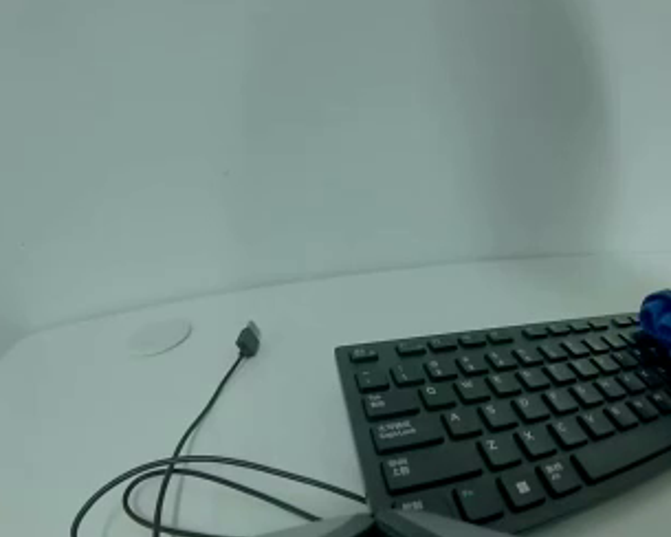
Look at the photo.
Operator: Say which is nearer to the lens: the keyboard at column 533, row 425 or the surface at column 262, row 302.
Robot: the keyboard at column 533, row 425
Operator: Is the camera more than 40 centimetres away from the surface at column 289, row 397?
Robot: no
Operator: How distant is the keyboard at column 533, row 425 from the surface at column 262, row 302?
Robot: 26.8 centimetres
Operator: Give me the range from the camera to the surface at column 243, row 256.
Robot: 36.0 centimetres
